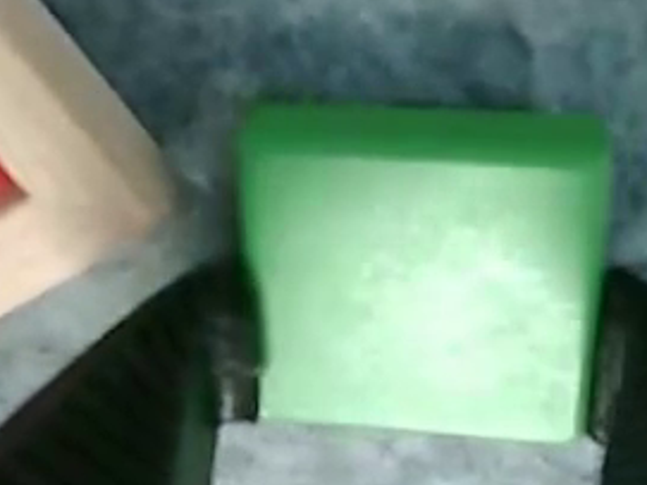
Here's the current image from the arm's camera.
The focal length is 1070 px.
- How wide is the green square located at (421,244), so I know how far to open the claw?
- Approx. 34 mm
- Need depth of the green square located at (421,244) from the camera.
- Approx. 103 mm
